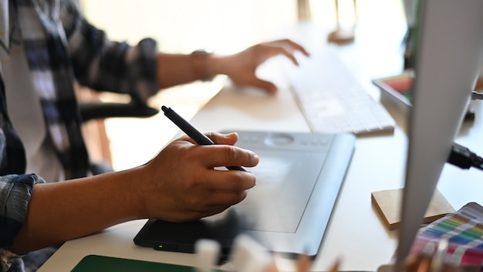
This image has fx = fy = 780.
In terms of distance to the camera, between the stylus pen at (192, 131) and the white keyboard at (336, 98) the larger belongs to the white keyboard.
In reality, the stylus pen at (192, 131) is 1.2 cm wide.
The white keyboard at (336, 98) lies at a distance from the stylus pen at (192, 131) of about 38.0 cm.
